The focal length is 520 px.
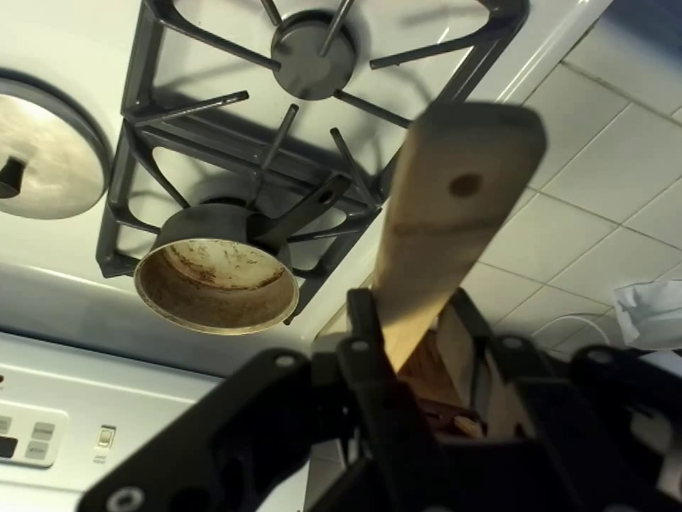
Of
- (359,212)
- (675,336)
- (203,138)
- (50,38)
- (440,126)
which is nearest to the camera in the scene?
(440,126)

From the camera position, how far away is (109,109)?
46.3 cm

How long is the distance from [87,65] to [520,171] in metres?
0.434

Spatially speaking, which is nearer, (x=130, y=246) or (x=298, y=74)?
(x=298, y=74)

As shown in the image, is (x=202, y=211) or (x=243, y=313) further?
(x=243, y=313)

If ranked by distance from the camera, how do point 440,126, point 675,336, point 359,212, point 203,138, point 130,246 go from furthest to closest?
point 675,336 > point 130,246 > point 359,212 > point 203,138 > point 440,126

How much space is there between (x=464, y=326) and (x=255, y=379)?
61 mm

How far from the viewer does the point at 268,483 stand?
0.113m

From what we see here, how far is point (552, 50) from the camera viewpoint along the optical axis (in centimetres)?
42.5

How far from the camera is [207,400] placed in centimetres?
10.5

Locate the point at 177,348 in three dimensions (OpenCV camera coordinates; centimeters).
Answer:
(-20.9, 11.9, 65.5)

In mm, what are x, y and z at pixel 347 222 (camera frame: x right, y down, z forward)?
(7, -36, 552)

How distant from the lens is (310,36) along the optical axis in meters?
0.413

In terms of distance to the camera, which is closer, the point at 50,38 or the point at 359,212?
the point at 50,38

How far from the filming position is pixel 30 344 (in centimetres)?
53.9

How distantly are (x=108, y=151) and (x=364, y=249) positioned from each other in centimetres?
29.1

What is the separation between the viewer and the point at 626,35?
0.422 metres

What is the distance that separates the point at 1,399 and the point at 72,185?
8.93 inches

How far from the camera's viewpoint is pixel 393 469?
0.080 metres

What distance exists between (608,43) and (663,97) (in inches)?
3.13

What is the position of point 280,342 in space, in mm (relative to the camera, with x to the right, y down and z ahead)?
(-86, 123, 738)

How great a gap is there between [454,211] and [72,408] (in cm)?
53.9

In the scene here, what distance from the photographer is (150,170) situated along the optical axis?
1.576 feet
